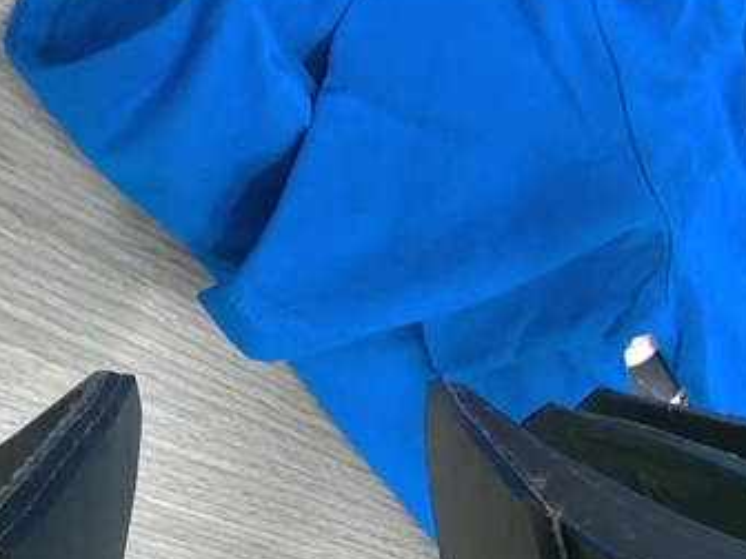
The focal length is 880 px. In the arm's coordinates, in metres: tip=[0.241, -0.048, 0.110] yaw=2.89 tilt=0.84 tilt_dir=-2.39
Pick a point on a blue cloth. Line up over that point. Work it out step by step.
Blue cloth: at (442, 98)
Where the gripper would land: (91, 297)
Gap right in the picture ≈ 0.104 m
Gap up in the picture ≈ 0.054 m
Picture right, in the arm's axes = (cos(yaw), sin(yaw)) = (cos(2.89), sin(2.89)) = (-0.969, 0.249)
Picture up, in the arm's axes = (-sin(yaw), cos(yaw)) = (-0.249, -0.969)
Move = gap right × picture right + gap up × picture up = 0.104 × (-0.969, 0.249) + 0.054 × (-0.249, -0.969) = (-0.114, -0.026) m
Goal = tip + move = (0.241, -0.048) + (-0.114, -0.026) = (0.127, -0.074) m
Length of the move = √((-0.114)² + (-0.026)²) = 0.117 m
Lined up before the move (within 0.02 m)? 0.117 ≥ 0.02, so no
